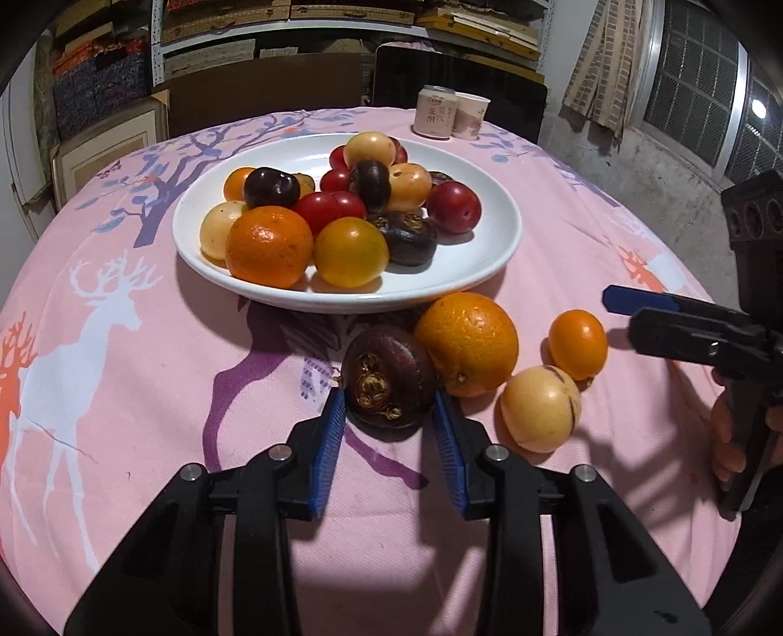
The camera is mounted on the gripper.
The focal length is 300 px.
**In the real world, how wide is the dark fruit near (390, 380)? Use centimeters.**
3.7 cm.

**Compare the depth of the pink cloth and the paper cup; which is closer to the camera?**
The pink cloth.

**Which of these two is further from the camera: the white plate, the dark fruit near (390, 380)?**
The white plate.

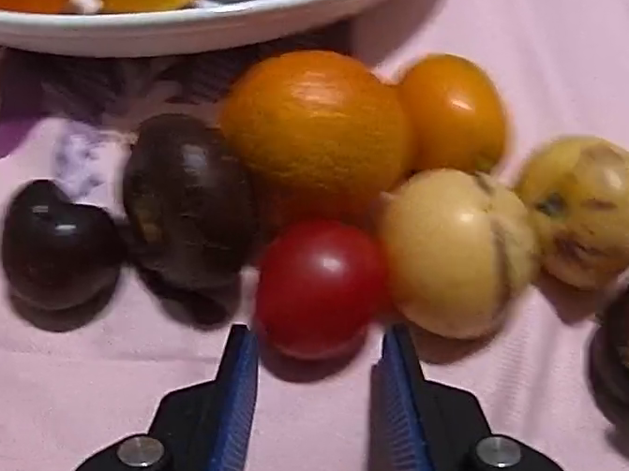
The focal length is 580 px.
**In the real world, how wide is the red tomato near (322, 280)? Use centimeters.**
2.8 cm.

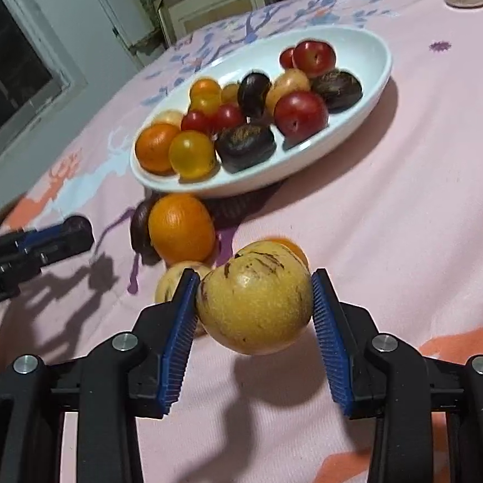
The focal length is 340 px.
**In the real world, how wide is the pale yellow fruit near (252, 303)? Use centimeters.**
4.0 cm.

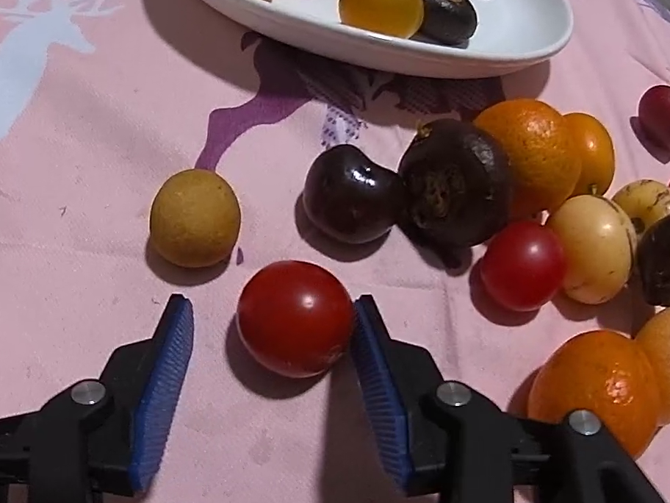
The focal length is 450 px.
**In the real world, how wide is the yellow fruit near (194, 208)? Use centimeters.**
2.6 cm.

